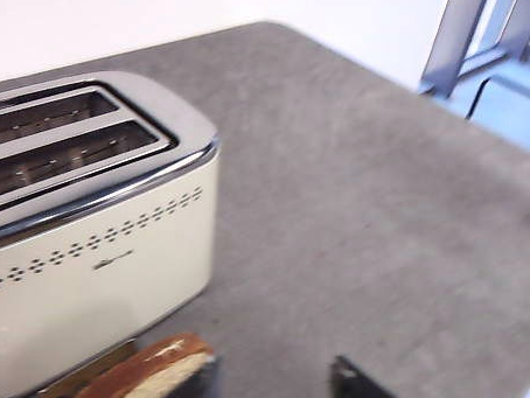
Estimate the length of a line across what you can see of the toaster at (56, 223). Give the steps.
Real span ≈ 22.5 cm
Opposite edges: (26, 86), (87, 359)
Apparent span = sqrt((87 - 26)^2 + (359 - 86)^2) = 280 px
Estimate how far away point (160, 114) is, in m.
0.427
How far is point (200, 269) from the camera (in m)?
0.493
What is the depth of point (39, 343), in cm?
39.0
